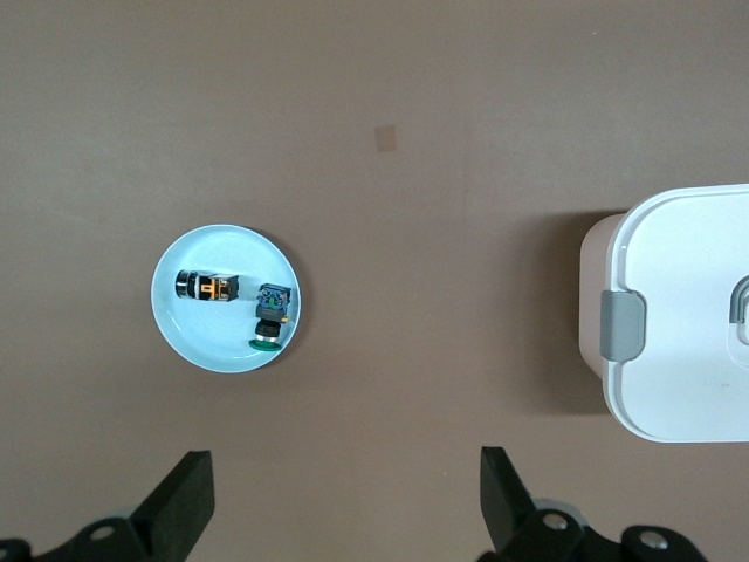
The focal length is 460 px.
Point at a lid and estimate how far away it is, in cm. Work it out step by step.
Position in the image: (677, 281)
Edges: (675, 190), (675, 440)
Size in pixels = 440 − 190 = 250 px
Physical size ≈ 22.9 cm
Distance = focal length × physical size / size in pixels = 460 × 22.9 / 250 = 42.1 cm
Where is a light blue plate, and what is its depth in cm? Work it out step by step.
Position in the image: (212, 334)
Edges: (151, 299), (300, 299)
Size in pixels = 300 − 151 = 149 px
Physical size ≈ 18.3 cm
Distance = focal length × physical size / size in pixels = 460 × 18.3 / 149 = 56.5 cm
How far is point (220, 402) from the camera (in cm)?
59.0
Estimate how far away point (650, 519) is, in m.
0.59
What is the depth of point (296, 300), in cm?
55.5
